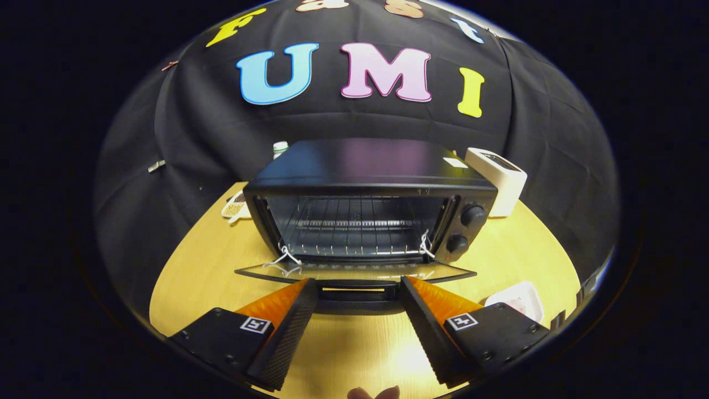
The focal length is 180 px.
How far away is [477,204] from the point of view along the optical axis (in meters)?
0.218

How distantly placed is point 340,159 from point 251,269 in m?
0.307

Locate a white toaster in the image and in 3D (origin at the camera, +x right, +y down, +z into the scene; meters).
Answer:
(498, 177), at (0.366, -0.088, 0.369)

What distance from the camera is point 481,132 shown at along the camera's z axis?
27.03 inches

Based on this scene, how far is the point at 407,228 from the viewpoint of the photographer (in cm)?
36.9

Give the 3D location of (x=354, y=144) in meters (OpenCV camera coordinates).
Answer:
(-0.011, -0.140, 0.336)

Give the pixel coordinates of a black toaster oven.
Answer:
(365,210)

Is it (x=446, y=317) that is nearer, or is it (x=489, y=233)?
(x=446, y=317)

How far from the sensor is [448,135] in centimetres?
69.1

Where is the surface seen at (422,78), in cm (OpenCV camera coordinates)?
(25.2, -59.3, 51.7)

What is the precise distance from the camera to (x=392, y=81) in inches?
20.66

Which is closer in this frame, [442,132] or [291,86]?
[291,86]

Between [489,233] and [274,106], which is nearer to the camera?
[489,233]

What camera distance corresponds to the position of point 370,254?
0.315 metres

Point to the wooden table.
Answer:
(205, 260)

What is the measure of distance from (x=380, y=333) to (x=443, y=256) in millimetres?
190

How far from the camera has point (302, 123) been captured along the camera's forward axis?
23.67 inches

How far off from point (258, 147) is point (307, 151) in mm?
473

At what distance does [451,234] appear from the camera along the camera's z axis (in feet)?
0.846

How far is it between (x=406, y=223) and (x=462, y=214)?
0.523 ft
